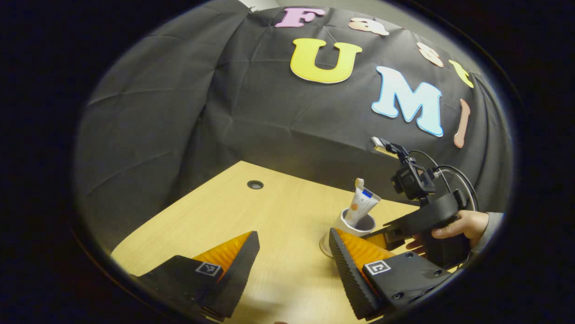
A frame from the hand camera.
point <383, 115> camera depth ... 537 millimeters
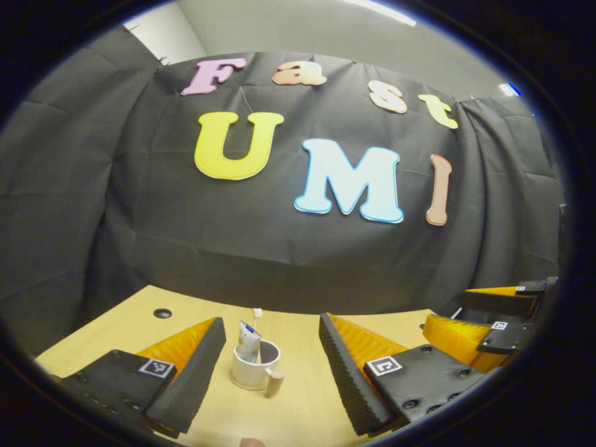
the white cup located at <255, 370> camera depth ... 252 millimeters
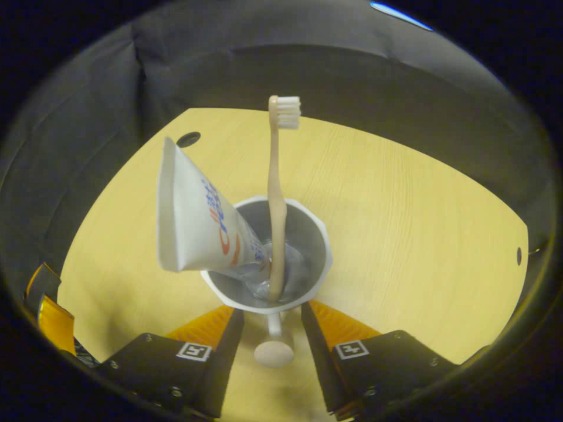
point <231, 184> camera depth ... 290 millimeters
